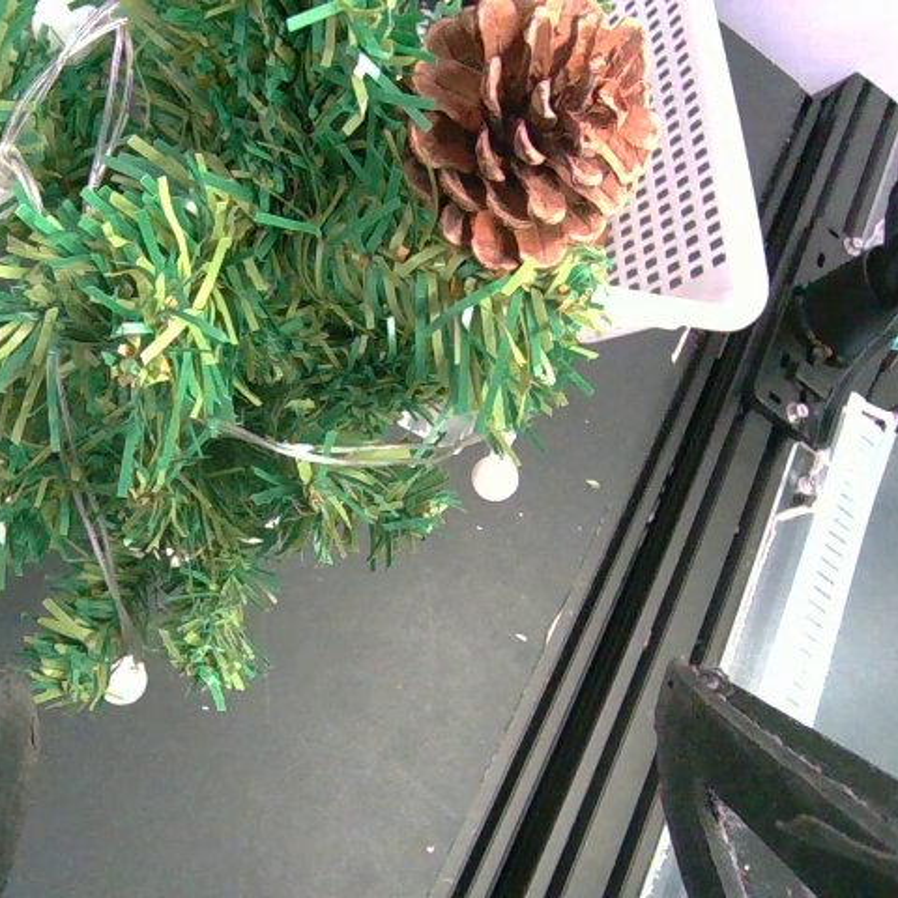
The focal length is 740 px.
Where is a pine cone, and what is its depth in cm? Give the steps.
Pixel: (541, 139)
Edge pixels: (410, 134), (657, 134)
Size in pixels = 657 − 410 = 247 px
Physical size ≈ 4.1 cm
Distance from the camera = focal length × physical size / size in pixels = 740 × 4.1 / 247 = 12.3 cm
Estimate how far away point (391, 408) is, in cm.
16.9
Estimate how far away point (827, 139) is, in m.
0.63
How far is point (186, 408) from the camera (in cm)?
12.8
